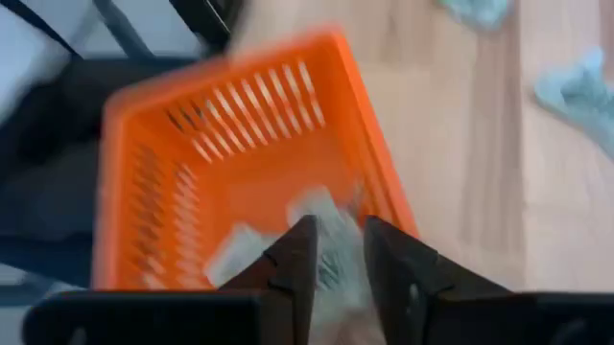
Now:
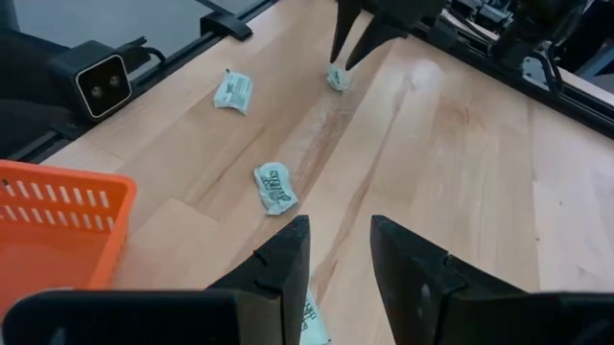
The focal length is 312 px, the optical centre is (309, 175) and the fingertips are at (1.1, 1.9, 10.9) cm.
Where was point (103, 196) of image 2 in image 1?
[304, 73]
